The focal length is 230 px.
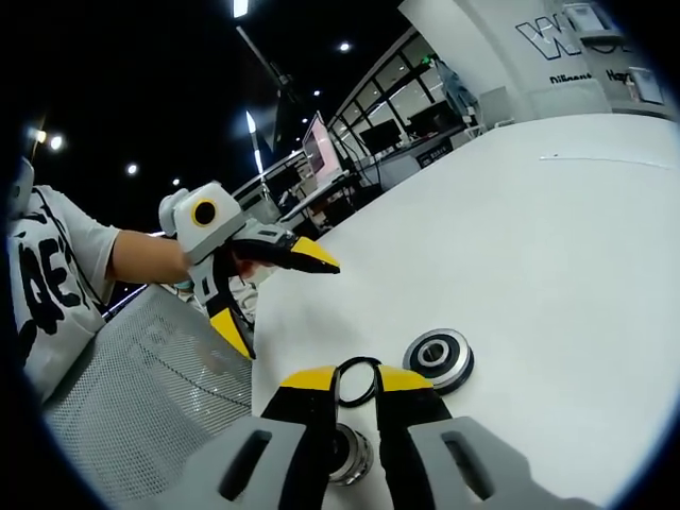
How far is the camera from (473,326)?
0.138m

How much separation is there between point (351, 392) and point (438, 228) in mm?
237

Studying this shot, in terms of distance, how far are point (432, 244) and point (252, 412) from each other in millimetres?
281

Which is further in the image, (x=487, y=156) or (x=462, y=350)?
(x=487, y=156)

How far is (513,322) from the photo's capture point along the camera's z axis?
0.385ft

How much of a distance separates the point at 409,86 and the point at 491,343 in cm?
318.6

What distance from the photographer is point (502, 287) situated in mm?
147

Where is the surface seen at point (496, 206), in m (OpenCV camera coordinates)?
(0.196, -0.074, 0.247)

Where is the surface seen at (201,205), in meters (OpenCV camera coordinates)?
(-0.145, -0.056, 0.184)

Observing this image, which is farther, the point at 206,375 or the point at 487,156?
the point at 487,156

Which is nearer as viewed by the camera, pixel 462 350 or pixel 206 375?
pixel 462 350

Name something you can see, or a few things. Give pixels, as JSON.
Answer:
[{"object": "ring", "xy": [342, 375]}]

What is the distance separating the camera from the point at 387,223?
423mm

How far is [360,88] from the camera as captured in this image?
105.02 inches

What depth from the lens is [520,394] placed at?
0.078m

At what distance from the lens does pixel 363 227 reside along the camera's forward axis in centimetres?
48.1

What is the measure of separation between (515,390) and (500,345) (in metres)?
0.034

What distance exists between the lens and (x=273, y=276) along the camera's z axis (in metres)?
0.581
